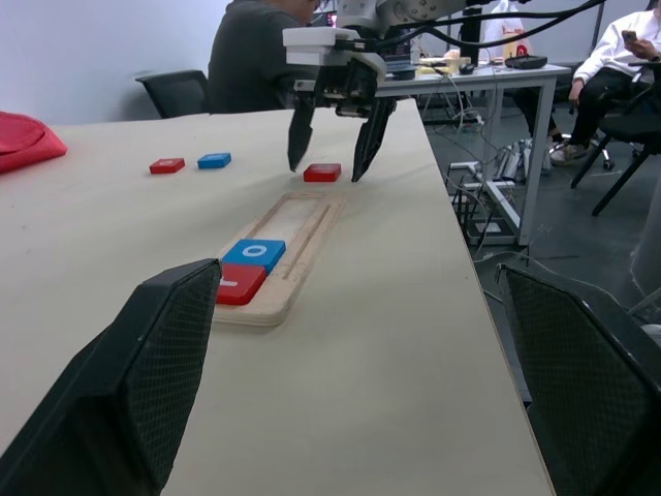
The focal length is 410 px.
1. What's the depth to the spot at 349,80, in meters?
about 0.321 m
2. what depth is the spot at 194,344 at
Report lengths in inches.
about 3.2 in
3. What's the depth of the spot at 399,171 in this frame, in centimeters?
about 37.6 cm
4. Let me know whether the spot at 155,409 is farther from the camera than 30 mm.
yep
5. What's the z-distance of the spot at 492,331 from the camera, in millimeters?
about 179 mm
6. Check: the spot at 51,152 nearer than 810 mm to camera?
yep
